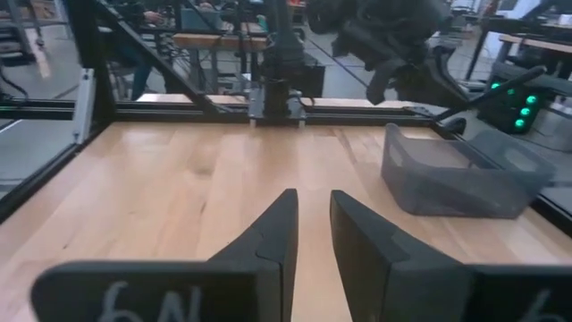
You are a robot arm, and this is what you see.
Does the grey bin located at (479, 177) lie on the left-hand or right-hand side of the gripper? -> right
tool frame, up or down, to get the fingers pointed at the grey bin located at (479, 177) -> down
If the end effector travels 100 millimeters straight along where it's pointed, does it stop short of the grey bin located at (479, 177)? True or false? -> true
